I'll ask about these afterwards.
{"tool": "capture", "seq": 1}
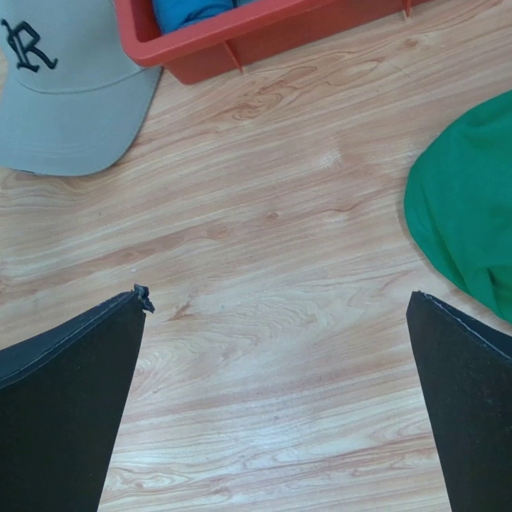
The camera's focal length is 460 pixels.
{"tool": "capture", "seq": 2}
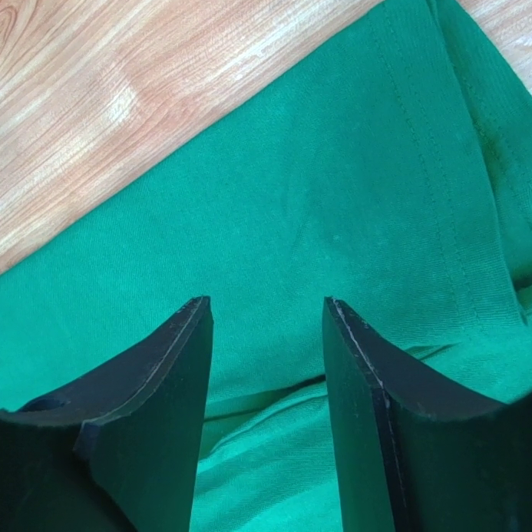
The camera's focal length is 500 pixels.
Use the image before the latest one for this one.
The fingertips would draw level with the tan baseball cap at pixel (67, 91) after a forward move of 29.4 centimetres.
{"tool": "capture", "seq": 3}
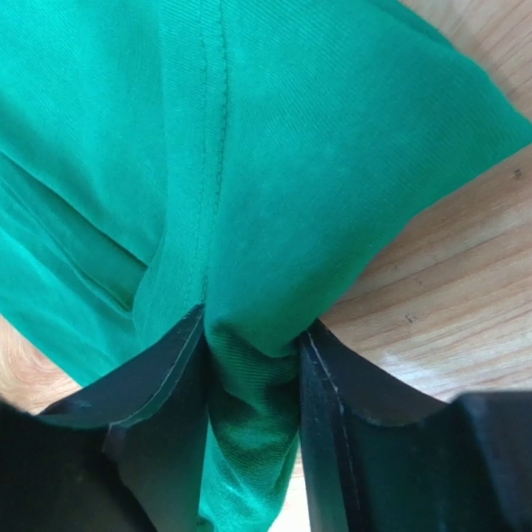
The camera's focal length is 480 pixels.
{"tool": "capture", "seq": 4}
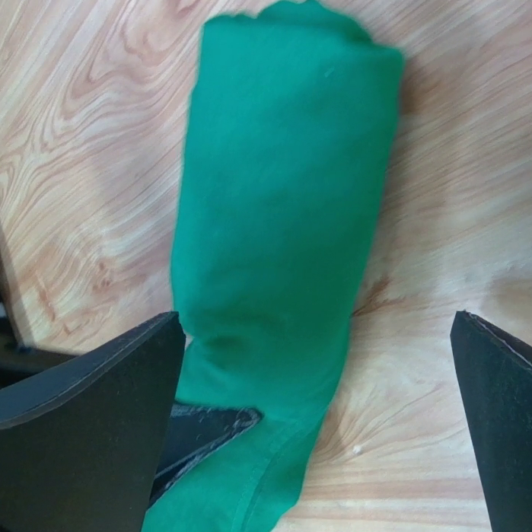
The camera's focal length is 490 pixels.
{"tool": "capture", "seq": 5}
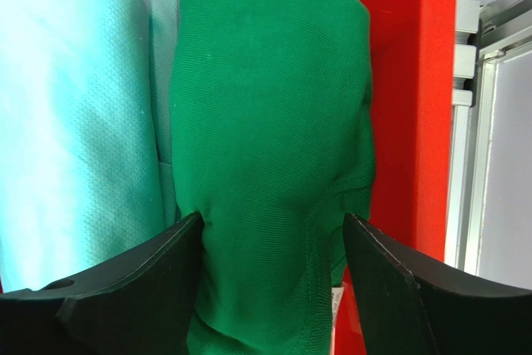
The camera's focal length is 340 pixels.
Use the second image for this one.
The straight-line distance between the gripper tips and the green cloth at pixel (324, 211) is 7.0 centimetres.
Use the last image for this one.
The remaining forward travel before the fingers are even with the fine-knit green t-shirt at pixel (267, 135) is 1.0 centimetres.
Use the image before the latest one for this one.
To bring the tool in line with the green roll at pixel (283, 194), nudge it left.
